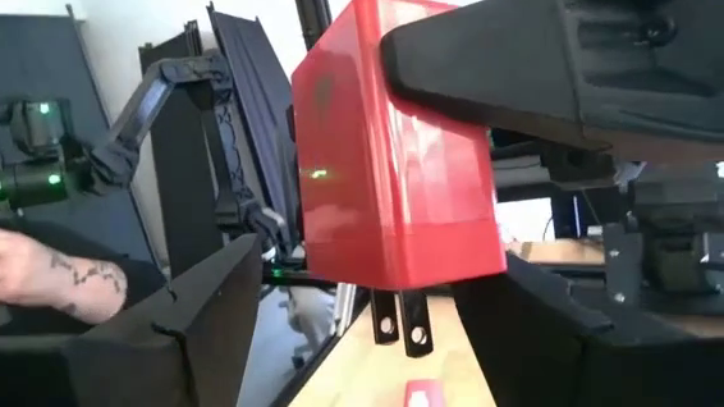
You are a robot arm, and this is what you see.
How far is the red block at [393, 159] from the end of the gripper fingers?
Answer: 3.7 cm
